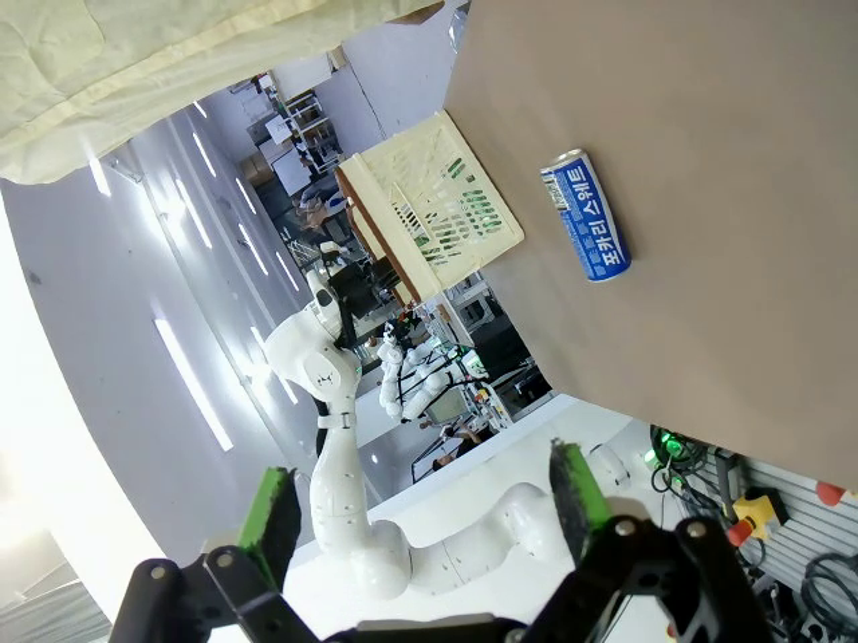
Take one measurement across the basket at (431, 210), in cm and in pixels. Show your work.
Physical span ≈ 25.1 cm
Opposite edges: (382, 142), (468, 275)
Apparent span = √((468 - 382)² + (275 - 142)²) = 158 px
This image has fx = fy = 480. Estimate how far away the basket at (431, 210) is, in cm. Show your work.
Depth = focal length × physical span / apparent span = 480 × 25.1 / 158 = 76.3 cm
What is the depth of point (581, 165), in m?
0.439
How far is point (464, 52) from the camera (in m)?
0.547
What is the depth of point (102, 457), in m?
1.892
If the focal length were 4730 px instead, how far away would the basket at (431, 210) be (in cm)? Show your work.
Depth = focal length × physical span / apparent span = 4730 × 25.1 / 158 = 751.4 cm
